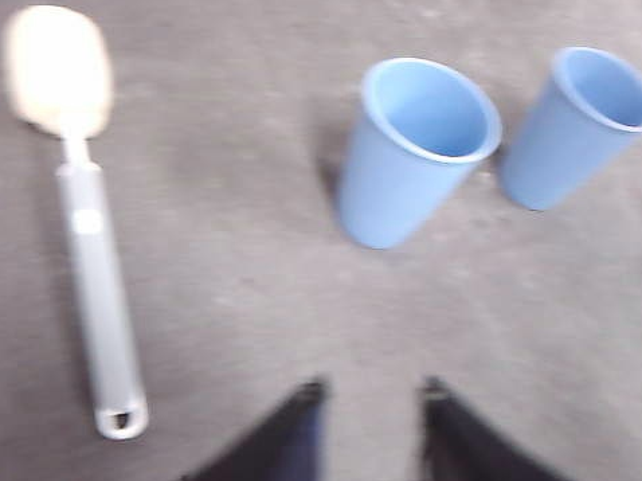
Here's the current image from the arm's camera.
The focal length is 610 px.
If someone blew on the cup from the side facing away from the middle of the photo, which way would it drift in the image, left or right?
left
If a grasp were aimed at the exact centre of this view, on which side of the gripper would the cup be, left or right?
right
